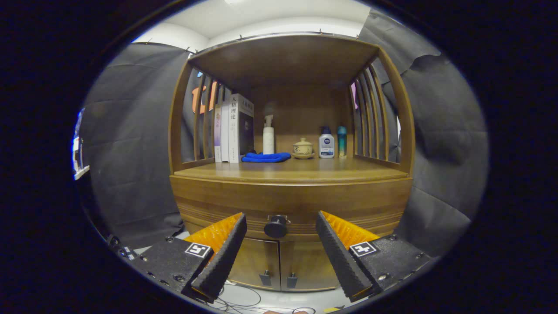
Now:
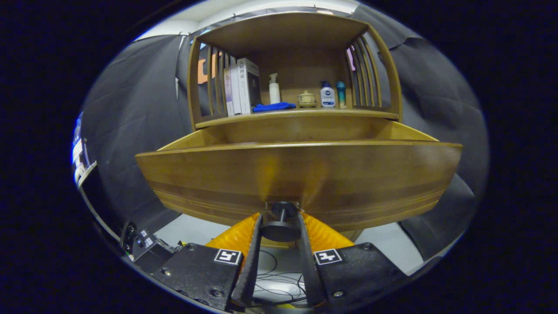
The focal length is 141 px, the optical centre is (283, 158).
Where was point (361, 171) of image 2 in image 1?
[325, 202]
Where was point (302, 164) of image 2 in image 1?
[289, 198]
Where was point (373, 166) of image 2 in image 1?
[333, 199]
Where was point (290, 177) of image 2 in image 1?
[283, 205]
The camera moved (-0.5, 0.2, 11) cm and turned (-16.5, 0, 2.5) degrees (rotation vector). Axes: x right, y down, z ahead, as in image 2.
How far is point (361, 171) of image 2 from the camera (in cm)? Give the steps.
Same point in image 1: (325, 202)
Lens distortion: too large to triangulate
Estimated depth ≈ 12.6 cm
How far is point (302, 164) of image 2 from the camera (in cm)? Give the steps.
Same point in image 1: (289, 198)
Lens distortion: too large to triangulate
Estimated depth ≈ 12.9 cm
